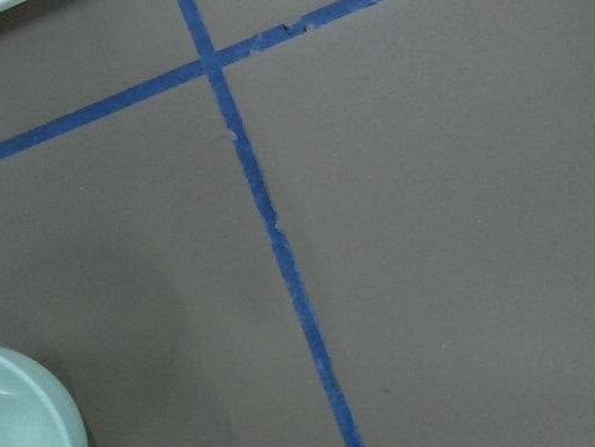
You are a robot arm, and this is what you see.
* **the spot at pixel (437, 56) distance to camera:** 30.5 centimeters
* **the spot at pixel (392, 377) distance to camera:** 30.5 centimeters
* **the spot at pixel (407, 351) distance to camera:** 30.5 centimeters
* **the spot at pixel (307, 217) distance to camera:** 30.9 centimeters
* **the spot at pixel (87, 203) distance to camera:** 31.6 centimeters
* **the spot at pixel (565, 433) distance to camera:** 29.9 centimeters
